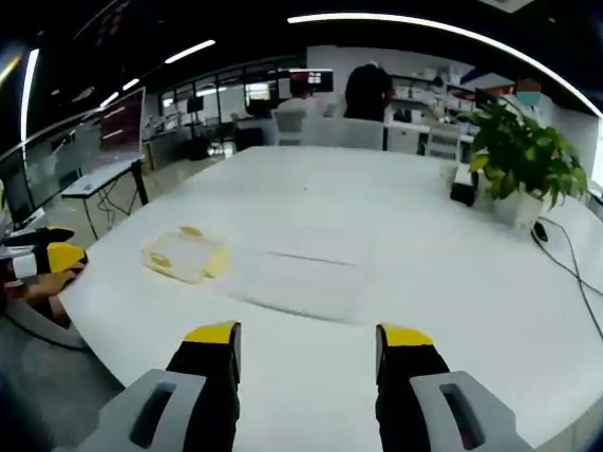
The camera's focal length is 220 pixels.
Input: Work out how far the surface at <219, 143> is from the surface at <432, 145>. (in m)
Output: 4.419 m
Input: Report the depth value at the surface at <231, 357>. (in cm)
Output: 7.3 cm
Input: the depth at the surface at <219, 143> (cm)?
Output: 476.4 cm
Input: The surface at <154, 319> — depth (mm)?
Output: 247 mm
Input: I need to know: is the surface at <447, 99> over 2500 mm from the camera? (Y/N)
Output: Y
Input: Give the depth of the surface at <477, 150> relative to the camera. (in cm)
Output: 44.2 cm
